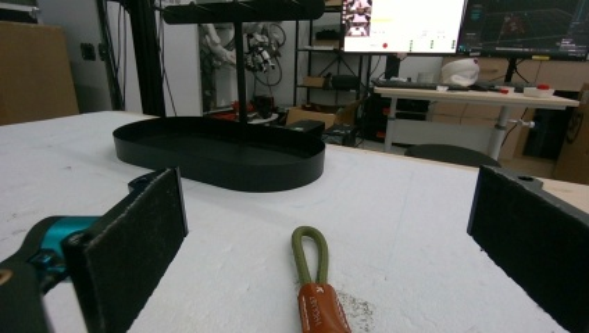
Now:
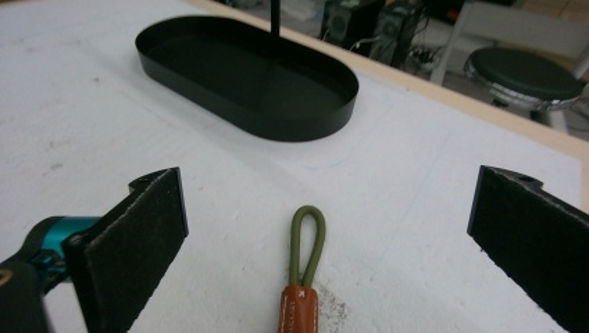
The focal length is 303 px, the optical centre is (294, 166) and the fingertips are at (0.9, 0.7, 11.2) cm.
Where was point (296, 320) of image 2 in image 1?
[321, 311]
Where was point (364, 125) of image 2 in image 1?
[337, 176]
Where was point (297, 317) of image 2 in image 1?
[322, 309]
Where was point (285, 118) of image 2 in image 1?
[265, 165]
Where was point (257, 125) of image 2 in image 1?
[238, 177]
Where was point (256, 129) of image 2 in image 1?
[237, 183]
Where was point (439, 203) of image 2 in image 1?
[425, 217]
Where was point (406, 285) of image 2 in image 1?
[422, 277]
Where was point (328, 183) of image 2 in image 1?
[317, 215]
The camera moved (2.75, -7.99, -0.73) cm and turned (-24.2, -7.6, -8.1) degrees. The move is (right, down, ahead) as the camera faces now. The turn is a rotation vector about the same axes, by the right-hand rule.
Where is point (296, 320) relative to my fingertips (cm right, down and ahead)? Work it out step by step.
In image 1: (321, 311)
Lens distortion: small
With the camera's turn undone = (321, 311) rotated by (24.2, 7.6, 8.1) degrees = (347, 179)
Disparity in y = 179 - 320 = -141 px
Pixels from centre = 179 - 166 = 13 px
Depth = (focal length · move down - pixels from centre · move ahead) / disparity = (303 · (-7.99) - 13 · (-0.73)) / (-141) = (-2420.97 - (-9.49)) / (-141) = -2411.48 / (-141) = 17.1 cm
Right of the camera = (x - centre x) · depth / focal length = (296 - 294) · 17.1 / 303 = 0.1 cm
Down from the camera = (y - centre y) · depth / focal length = (320 - 166) · 17.1 / 303 = 8.7 cm
Offset = (right, down, depth) - fingertips = (0.1, 8.7, 17.1) - (0.9, 0.7, 11.2) = (-0.8, 8.0, 5.9) cm
Between the fingers? no
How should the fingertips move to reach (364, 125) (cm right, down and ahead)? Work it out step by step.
In image 1: (337, 176)
Lens distortion: small
With the camera's turn undone = (337, 176) rotated by (24.2, 7.6, 8.1) degrees = (392, 50)
Disparity in y = 50 - 125 = -75 px
Pixels from centre = 50 - 166 = -116 px
Depth = (focal length · move down - pixels from centre · move ahead) / disparity = (303 · (-7.99) - (-116) · (-0.73)) / (-75) = (-2420.97 - 84.68) / (-75) = -2505.65 / (-75) = 33.4 cm
Right of the camera = (x - centre x) · depth / focal length = (364 - 294) · 33.4 / 303 = 7.7 cm
Down from the camera = (y - centre y) · depth / focal length = (125 - 166) · 33.4 / 303 = -4.5 cm
Offset = (right, down, depth) - fingertips = (7.7, -4.5, 33.4) - (0.9, 0.7, 11.2) = (6.8, -5.2, 22.2) cm
Between the fingers? no
